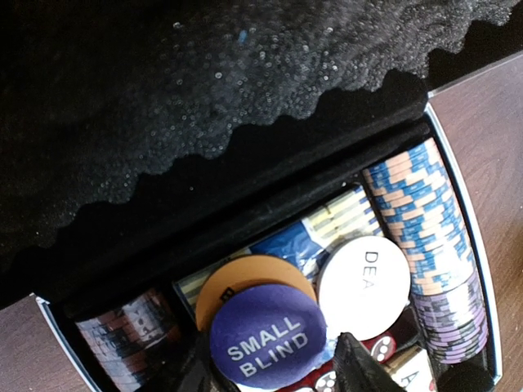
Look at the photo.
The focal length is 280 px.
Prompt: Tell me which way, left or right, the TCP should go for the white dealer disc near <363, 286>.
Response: right

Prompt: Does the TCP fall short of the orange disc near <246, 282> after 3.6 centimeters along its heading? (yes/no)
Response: No.

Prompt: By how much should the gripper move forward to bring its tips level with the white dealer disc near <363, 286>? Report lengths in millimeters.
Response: 24

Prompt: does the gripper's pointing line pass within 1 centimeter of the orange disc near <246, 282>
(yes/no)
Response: No.

